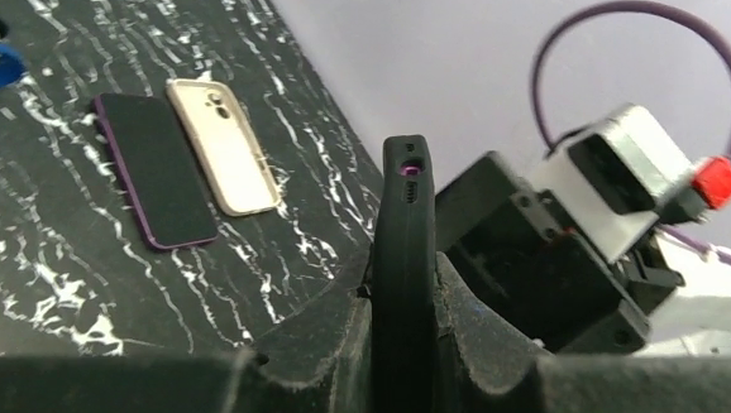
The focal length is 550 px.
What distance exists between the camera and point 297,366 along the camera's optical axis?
7.2 centimetres

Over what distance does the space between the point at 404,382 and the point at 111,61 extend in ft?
1.648

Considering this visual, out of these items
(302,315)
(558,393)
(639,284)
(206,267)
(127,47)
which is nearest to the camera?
(558,393)

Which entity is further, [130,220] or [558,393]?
[130,220]

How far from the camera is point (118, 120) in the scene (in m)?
0.475

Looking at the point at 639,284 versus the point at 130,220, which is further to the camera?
the point at 130,220

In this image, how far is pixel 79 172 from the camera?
434mm

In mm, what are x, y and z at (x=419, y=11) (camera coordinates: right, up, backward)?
(77, 276, -763)

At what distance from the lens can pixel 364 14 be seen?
2.616ft

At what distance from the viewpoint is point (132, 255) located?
1.420ft

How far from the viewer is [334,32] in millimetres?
824

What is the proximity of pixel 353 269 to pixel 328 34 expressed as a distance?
76.0 cm

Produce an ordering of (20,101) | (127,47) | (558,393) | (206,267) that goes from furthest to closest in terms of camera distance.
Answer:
(127,47), (206,267), (20,101), (558,393)

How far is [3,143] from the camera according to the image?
39.9cm

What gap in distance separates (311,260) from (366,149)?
0.875ft

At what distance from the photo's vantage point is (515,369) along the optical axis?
0.070 meters

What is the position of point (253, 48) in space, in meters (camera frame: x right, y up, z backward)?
(-0.141, 0.202, -0.706)

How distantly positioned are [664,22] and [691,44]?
43 millimetres

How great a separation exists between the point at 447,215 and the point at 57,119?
0.345 m

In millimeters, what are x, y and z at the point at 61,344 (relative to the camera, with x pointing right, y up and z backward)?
(-192, -87, -365)

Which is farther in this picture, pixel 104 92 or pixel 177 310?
pixel 104 92

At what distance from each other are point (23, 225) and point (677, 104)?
696mm

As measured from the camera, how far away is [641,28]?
652 mm
